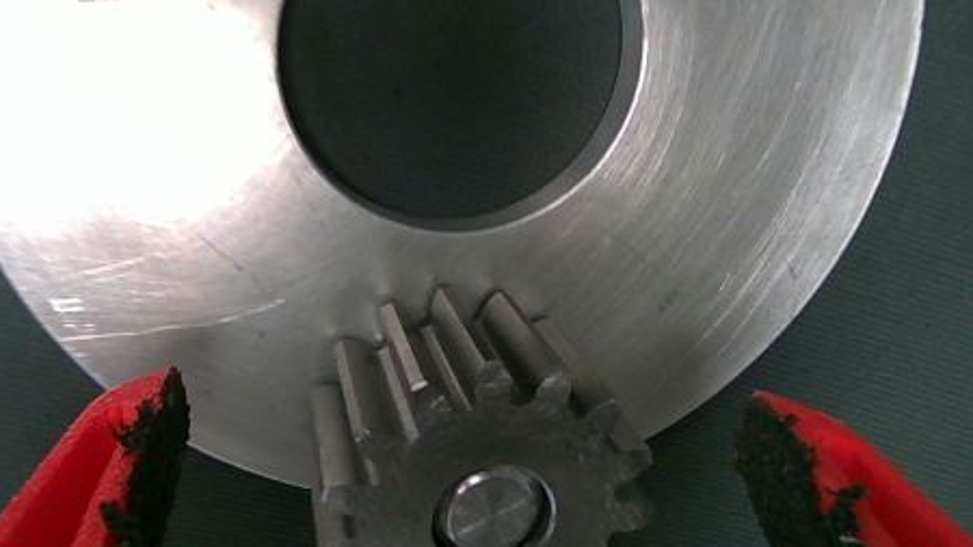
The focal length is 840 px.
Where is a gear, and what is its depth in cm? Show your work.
Position in the image: (474, 494)
Edges: (321, 475), (636, 475)
Size in the image = 636 - 321 = 315 px
Real size ≈ 3.8 cm
Depth = focal length · real size / size in the image = 840 · 3.8 / 315 = 10.1 cm
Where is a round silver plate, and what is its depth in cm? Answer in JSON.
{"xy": [148, 197], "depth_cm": 11.1}
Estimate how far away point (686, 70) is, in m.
0.12
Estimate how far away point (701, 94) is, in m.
0.12
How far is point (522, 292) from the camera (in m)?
0.12
